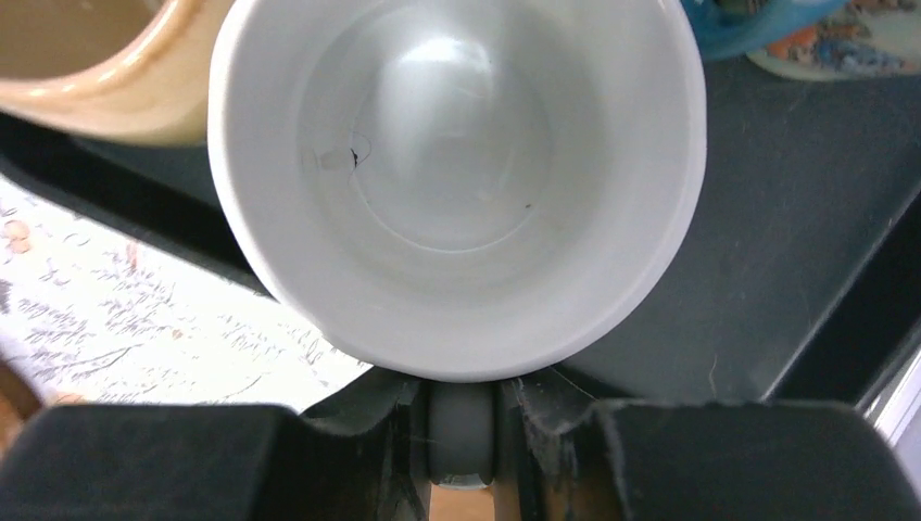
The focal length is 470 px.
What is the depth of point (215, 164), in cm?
8.0
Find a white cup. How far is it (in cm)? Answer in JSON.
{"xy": [456, 173], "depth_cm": 13.1}
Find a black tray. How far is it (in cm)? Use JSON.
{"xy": [707, 271], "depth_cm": 18.6}
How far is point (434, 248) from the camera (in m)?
0.127
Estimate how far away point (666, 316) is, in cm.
19.2
